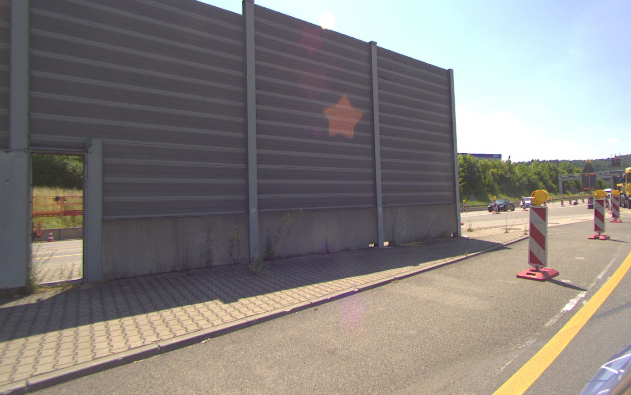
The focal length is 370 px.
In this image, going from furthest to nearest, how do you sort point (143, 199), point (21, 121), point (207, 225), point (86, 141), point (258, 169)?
point (258, 169)
point (207, 225)
point (143, 199)
point (86, 141)
point (21, 121)

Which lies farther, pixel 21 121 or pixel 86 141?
pixel 86 141

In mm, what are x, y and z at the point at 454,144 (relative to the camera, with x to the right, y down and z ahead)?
(4959, -1822, 12946)

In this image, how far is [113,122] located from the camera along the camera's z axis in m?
6.55

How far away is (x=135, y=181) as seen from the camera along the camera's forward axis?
22.1 ft

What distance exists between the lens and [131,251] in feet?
21.7

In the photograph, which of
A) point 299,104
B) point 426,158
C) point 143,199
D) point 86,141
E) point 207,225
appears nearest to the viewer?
point 86,141

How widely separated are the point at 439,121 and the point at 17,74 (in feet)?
36.8

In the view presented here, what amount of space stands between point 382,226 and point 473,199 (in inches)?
2572

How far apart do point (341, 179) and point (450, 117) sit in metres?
5.67

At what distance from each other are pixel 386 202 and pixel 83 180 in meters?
7.53

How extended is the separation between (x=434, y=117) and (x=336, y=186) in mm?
5021

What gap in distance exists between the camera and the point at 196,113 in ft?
24.4

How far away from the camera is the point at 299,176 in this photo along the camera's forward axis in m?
8.94

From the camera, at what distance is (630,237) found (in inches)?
453

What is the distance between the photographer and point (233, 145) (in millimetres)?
7931

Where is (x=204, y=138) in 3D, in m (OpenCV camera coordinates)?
(-2.28, -1.17, 7.55)

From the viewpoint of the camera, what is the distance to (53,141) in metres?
6.01

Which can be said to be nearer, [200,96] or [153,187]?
[153,187]

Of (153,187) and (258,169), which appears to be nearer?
(153,187)

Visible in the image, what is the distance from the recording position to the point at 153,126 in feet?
22.9

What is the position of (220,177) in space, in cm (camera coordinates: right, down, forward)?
(-200, -41, 774)

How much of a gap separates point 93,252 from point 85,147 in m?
1.72
